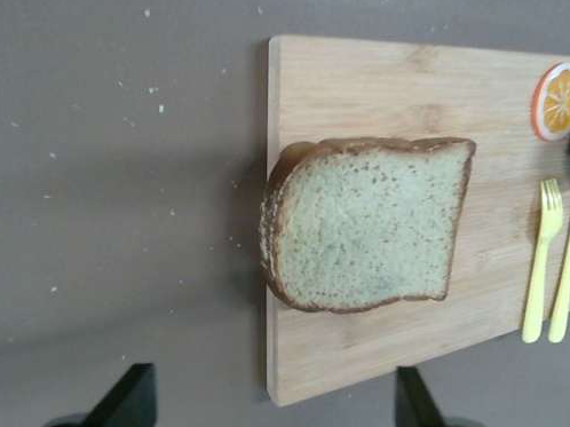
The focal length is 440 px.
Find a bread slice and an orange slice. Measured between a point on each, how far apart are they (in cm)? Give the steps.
Bread slice: pixel (359, 213), depth ≈ 26.4 cm
Orange slice: pixel (559, 101), depth ≈ 33.3 cm
Offset across the image ≈ 18.1 cm
Depth offset = 33.3 - 26.4 = 6.9 cm
Total distance = sqrt(offset across the image^2 + depth offset^2) = sqrt(18.1^2 + 6.9^2) = 19.4 cm
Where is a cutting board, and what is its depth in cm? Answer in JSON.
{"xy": [332, 87], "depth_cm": 25.1}
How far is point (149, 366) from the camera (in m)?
0.150
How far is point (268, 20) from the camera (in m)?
0.238
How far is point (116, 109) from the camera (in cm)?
21.8
